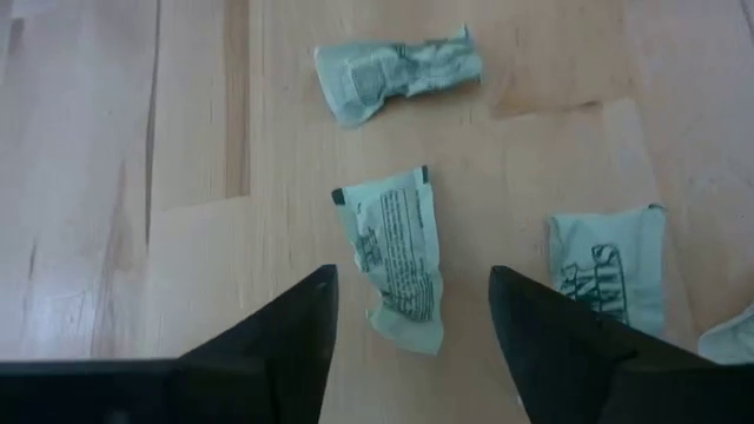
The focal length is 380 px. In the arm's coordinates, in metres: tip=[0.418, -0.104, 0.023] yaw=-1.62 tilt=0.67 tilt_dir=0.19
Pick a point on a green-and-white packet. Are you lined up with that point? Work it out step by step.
Green-and-white packet: at (385, 207)
Spot straight below the gripper: (415, 282)
Error right in the image ≈ -0.009 m
Error up in the image ≈ 0.024 m
Image right, in the arm's axes = (cos(yaw), sin(yaw)) = (cos(-1.62), sin(-1.62)) = (-0.049, -0.999)
Image up, in the arm's axes = (-sin(yaw), cos(yaw)) = (0.999, -0.049)
Move = error right · image right + error up · image up = -0.009 · (-0.049, -0.999) + 0.024 · (0.999, -0.049) = (0.024, 0.008) m
Target = tip + move = (0.418, -0.104) + (0.024, 0.008) = (0.442, -0.096) m
Length of the move = √(0.024² + 0.008²) = 0.025 m
Lined up (within 0.02 m)? 0.025 ≥ 0.02, so no
